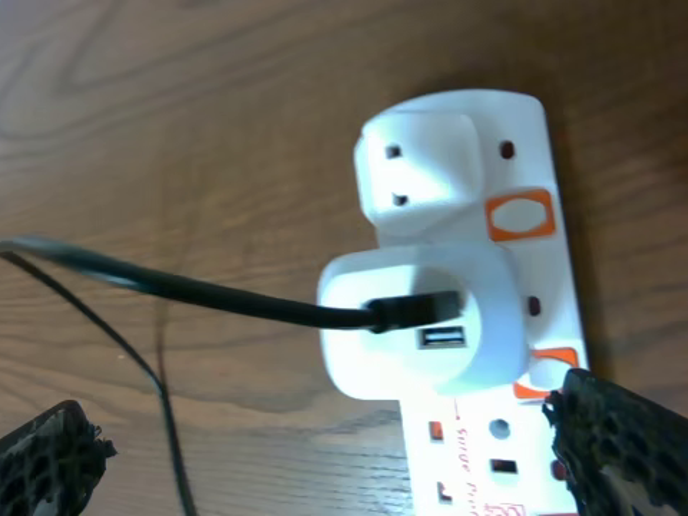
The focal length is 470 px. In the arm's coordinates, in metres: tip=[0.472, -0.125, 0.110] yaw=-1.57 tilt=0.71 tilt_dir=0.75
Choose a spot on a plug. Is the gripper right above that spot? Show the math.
Plug: pixel (417, 148)
Spot straight below the gripper: (403, 379)
Gap right in the picture ~ -0.001 m
Gap up in the picture ~ 0.080 m
Picture right, in the arm's axes = (cos(yaw), sin(yaw)) = (cos(-1.57), sin(-1.57)) = (0.001, -1.000)
Picture up, in the arm's axes = (-sin(yaw), cos(yaw)) = (1.000, 0.001)
Move = gap right * picture right + gap up * picture up = -0.001 * (0.001, -1.000) + 0.080 * (1.000, 0.001) = (0.080, 0.001) m
Target = tip + move = (0.472, -0.125) + (0.080, 0.001) = (0.552, -0.124) m
Distance to move = sqrt(0.080**2 + 0.001**2) = 0.080 m
Lined up (within 0.02 m)? 0.080 >= 0.02, so no
